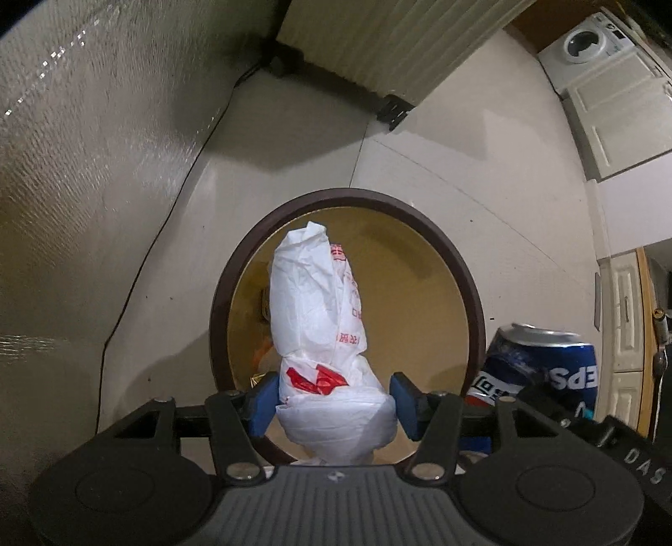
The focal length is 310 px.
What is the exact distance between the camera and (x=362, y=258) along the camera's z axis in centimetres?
34.8

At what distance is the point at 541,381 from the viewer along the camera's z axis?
14.3 centimetres

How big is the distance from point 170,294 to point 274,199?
0.756 ft

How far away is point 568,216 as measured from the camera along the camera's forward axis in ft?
3.124

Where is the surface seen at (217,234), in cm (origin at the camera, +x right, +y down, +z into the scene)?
(-18.4, -11.4, 45.9)

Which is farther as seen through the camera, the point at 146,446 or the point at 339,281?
the point at 339,281

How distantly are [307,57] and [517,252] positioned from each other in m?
0.711

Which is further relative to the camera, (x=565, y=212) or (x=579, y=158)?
(x=579, y=158)

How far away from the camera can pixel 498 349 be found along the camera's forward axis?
17.4 centimetres

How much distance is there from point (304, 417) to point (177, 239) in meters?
0.416

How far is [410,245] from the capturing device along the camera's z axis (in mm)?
303

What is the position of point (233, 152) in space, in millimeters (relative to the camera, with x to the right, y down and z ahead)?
(-180, -273, 484)

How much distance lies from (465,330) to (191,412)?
26.9 centimetres

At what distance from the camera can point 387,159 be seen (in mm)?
613

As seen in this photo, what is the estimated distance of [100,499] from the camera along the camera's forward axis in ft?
0.133

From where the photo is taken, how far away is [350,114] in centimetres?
59.6

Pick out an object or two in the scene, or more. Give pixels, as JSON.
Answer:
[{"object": "washing machine", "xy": [588, 42]}, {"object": "black cable", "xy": [139, 273]}]

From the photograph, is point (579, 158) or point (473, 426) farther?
point (579, 158)
